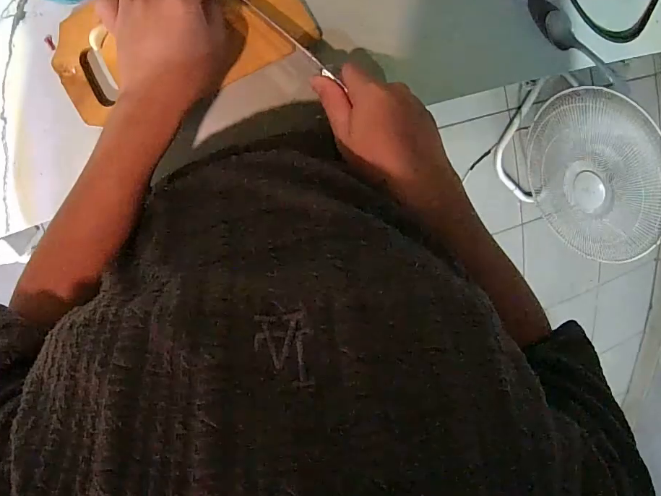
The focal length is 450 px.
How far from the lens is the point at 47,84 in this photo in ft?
1.12

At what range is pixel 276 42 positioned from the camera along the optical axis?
0.36 meters

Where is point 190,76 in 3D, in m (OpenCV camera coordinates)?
(-0.095, -0.121, 0.285)

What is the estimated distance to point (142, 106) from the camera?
27.6 cm

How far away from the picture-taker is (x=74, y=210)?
0.951ft

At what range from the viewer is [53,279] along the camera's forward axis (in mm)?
284

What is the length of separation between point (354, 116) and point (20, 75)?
1.085ft

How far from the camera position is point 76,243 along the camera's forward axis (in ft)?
0.94

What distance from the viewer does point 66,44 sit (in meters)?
0.33

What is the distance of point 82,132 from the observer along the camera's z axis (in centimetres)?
35.8

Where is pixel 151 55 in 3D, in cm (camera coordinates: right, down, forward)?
(-11.7, -13.2, 26.5)

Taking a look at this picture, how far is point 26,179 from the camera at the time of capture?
1.228 feet

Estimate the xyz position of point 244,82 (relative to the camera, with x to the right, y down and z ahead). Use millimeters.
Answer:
(-76, -154, 388)
